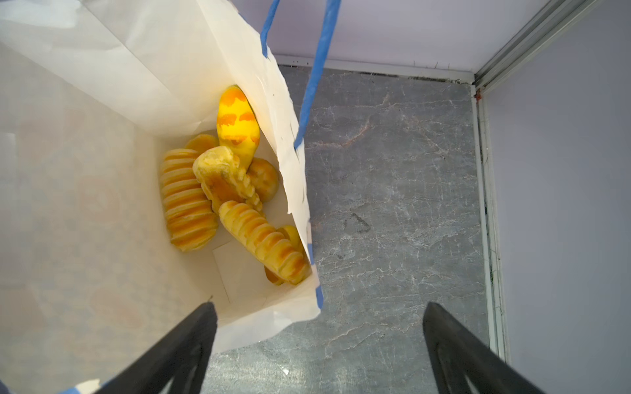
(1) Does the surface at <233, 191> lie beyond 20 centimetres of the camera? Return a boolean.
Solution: true
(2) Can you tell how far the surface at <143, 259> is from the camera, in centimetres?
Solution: About 26.1 centimetres.
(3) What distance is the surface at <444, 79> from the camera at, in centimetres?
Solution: Somewhere near 48.0 centimetres.
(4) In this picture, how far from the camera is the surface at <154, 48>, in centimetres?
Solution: Around 21.8 centimetres.
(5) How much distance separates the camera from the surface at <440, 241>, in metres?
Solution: It's roughly 0.408 metres from the lens.
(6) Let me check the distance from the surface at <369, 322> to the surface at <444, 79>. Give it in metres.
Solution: roughly 0.484 metres
